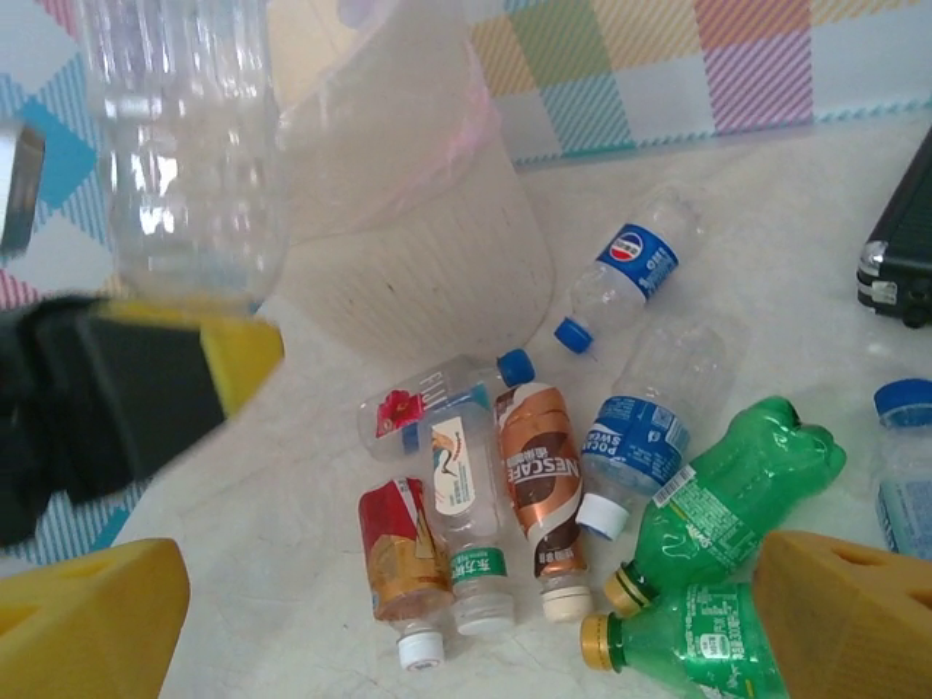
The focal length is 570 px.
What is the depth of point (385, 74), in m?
0.329
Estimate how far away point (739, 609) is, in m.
0.293
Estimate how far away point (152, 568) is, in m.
0.084
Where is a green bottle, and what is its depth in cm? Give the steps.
Location: (707, 520)
Opposite edges: (613, 603), (809, 425)
Span in the image = sqrt((809 - 613)**2 + (603 - 425)**2) = 265 px
True span ~ 15.7 cm
Depth = focal length * true span / span in the image = 570 * 15.7 / 265 = 33.8 cm
